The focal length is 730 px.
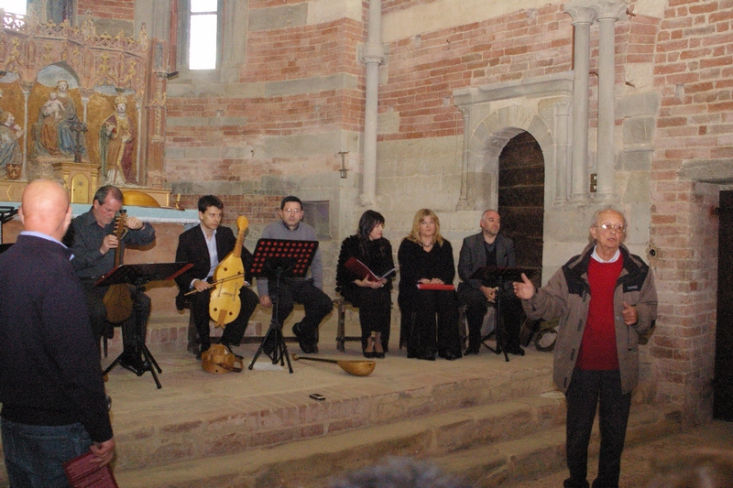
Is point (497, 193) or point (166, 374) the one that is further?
point (497, 193)

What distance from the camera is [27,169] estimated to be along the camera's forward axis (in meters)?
9.04

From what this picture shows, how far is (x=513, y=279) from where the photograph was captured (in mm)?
7234

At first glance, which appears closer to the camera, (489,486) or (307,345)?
(489,486)

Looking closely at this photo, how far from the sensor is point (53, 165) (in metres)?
8.91

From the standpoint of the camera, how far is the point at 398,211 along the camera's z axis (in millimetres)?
10258

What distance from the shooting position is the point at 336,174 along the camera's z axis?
10.5 meters

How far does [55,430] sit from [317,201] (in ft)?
26.6

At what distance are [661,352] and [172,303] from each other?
5.23 m

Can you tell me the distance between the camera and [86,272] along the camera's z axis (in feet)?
19.2

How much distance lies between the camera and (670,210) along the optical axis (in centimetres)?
752

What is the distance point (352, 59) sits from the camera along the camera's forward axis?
10.5 m

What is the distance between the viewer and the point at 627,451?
6.43 meters

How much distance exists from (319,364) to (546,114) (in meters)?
4.13

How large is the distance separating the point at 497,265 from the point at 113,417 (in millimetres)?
4260

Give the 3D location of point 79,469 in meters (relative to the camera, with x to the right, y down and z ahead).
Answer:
(-1.03, 0.81, 2.63)

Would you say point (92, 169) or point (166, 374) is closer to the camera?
point (166, 374)

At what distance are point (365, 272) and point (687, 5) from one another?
14.0 ft

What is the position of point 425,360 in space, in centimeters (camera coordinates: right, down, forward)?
(57, 113, 706)

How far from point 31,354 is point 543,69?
7311 millimetres

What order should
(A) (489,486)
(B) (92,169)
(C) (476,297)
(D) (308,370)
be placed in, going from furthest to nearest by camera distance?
(B) (92,169)
(C) (476,297)
(D) (308,370)
(A) (489,486)

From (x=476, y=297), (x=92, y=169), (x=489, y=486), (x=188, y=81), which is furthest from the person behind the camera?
(x=188, y=81)

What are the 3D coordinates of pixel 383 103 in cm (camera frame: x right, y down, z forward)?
(24, -203, 1051)
